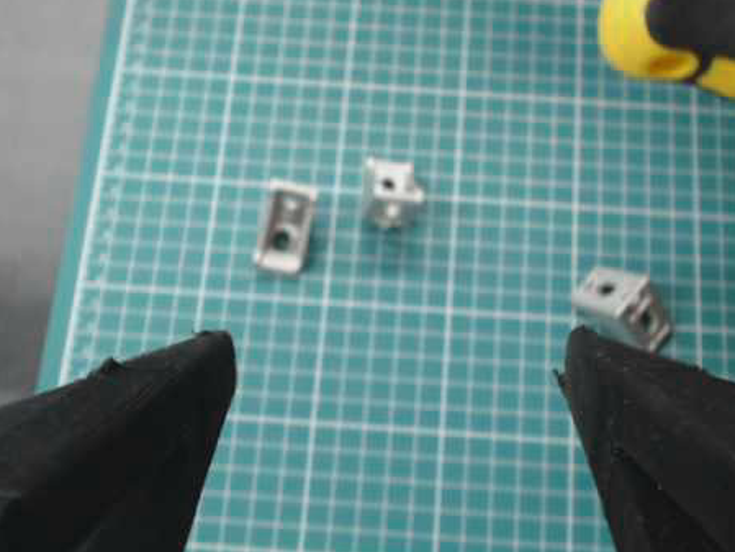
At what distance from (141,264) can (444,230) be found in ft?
0.404

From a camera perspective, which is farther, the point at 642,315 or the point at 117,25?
the point at 117,25

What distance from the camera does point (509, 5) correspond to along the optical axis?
472mm

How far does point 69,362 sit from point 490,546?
17.7 cm

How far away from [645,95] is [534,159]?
0.058 metres

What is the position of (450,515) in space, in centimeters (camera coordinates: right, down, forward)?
(3.1, 8.9, 39.4)

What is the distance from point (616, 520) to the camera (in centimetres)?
13.0

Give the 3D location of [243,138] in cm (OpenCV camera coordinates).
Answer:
(-5.2, -5.8, 45.0)

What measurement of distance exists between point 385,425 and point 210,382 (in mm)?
275

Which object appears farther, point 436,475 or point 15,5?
point 15,5

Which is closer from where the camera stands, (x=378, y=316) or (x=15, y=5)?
(x=378, y=316)

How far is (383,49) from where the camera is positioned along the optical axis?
1.525ft

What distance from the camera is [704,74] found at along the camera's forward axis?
0.855ft

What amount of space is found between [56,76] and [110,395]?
376 millimetres

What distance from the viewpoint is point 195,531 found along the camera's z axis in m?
0.392

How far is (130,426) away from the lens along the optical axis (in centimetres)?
10.9

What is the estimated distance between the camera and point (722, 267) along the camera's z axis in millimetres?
429

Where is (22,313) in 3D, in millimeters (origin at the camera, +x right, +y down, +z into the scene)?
(-139, 15, 431)

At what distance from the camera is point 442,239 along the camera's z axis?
1.423 feet

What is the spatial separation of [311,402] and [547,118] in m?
0.157

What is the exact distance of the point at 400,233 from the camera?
0.435 metres
